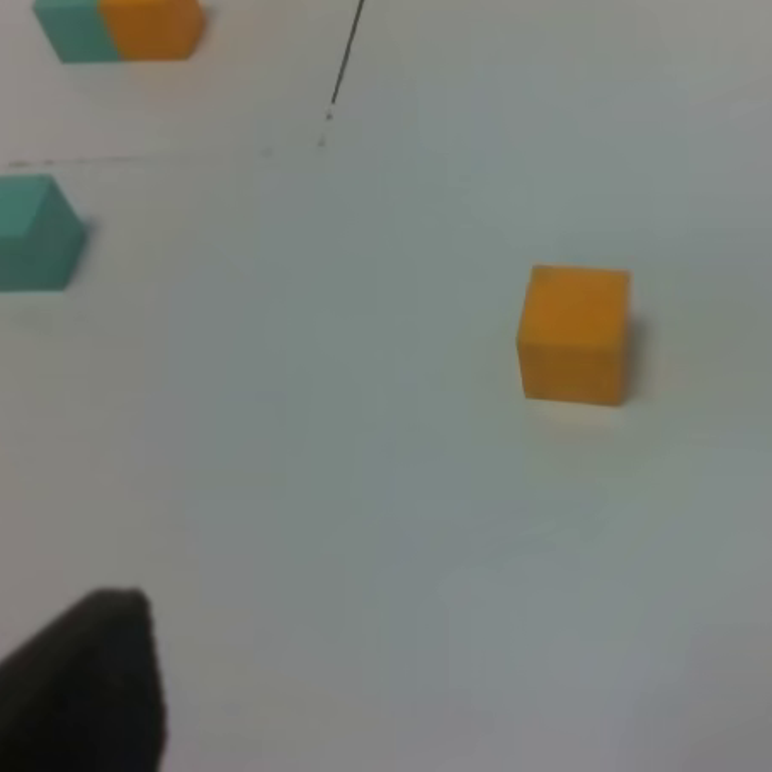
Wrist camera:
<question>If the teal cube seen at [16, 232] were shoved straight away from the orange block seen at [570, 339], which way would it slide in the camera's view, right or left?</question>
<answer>left</answer>
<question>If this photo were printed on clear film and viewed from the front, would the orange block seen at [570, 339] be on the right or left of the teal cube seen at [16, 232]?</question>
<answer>right</answer>
